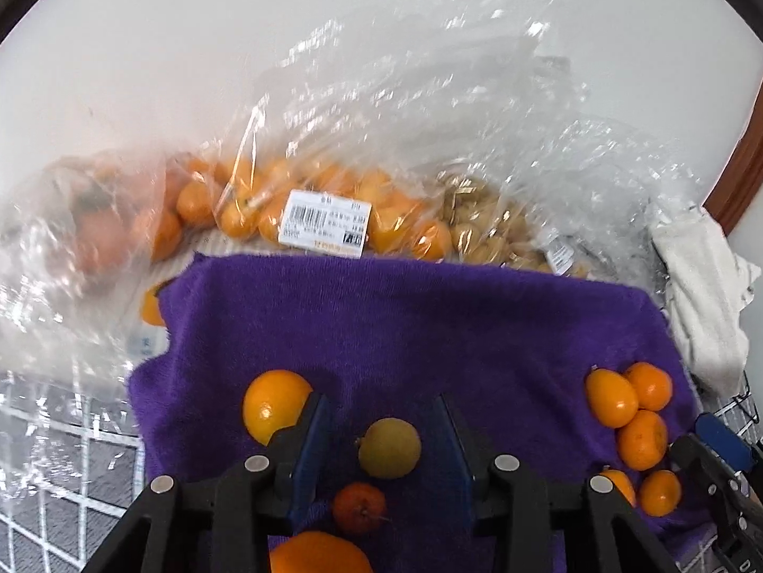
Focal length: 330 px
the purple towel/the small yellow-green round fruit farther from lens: the purple towel
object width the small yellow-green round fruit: 0.027 metres
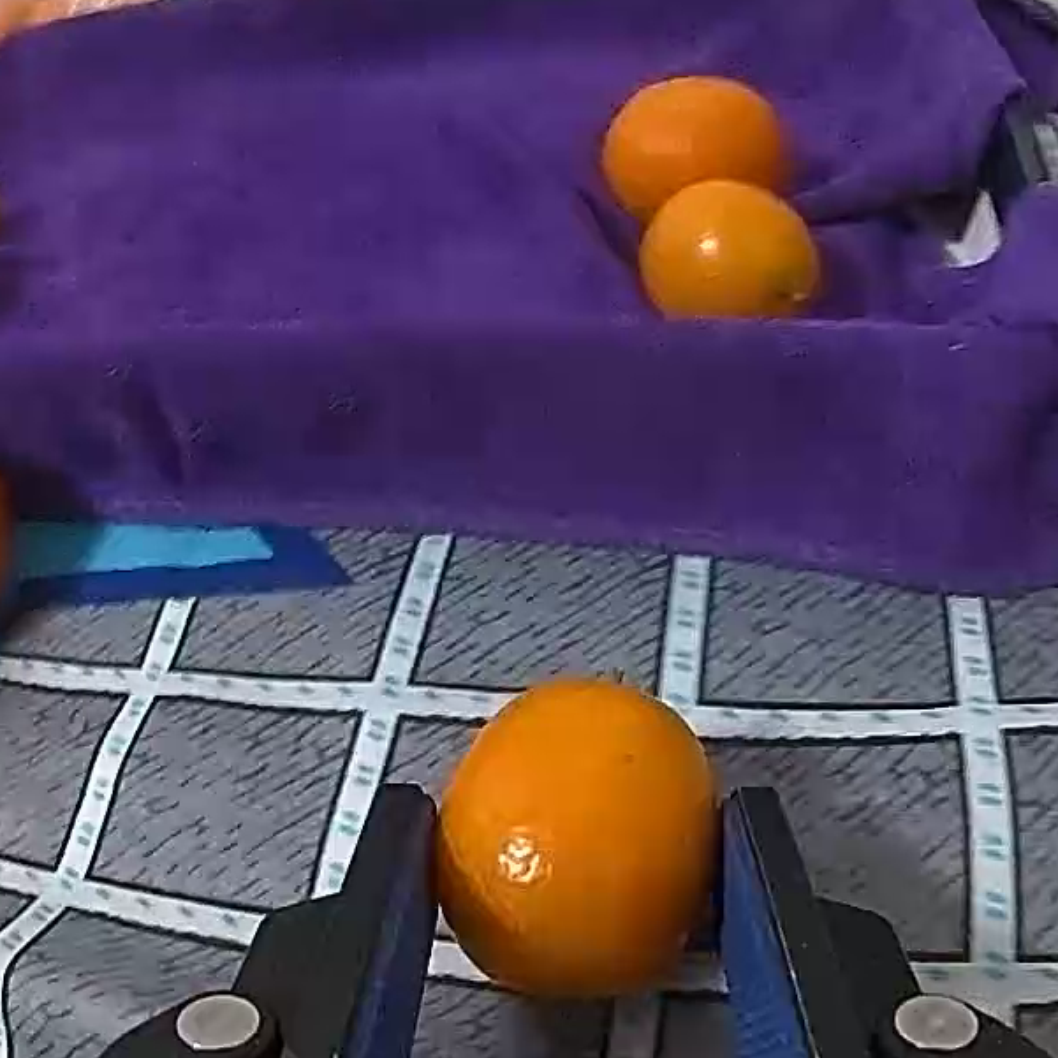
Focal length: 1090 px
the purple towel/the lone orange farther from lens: the purple towel
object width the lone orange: 0.029 metres
